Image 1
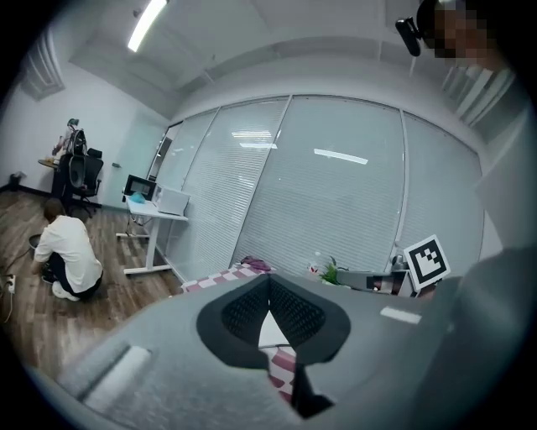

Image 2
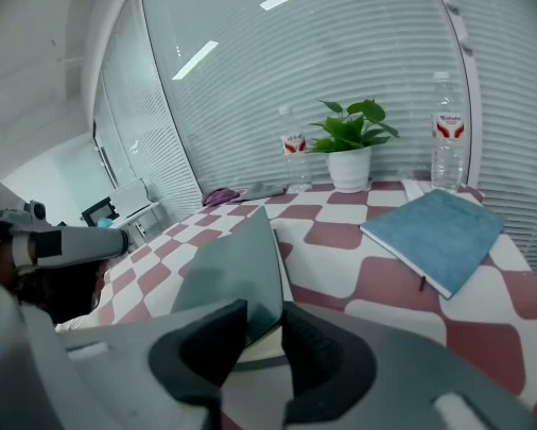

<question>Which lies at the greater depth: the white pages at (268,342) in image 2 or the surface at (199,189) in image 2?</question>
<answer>surface at (199,189) in image 2</answer>
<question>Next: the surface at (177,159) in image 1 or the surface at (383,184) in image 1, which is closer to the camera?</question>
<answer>surface at (383,184) in image 1</answer>
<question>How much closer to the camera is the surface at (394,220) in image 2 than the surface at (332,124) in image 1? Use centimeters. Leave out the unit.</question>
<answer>67.7</answer>
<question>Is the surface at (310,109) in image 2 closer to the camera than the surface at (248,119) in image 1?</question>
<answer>Yes</answer>
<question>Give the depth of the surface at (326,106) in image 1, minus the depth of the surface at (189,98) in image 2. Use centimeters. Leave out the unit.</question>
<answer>32.9</answer>
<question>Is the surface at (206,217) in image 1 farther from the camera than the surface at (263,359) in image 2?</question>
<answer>Yes</answer>
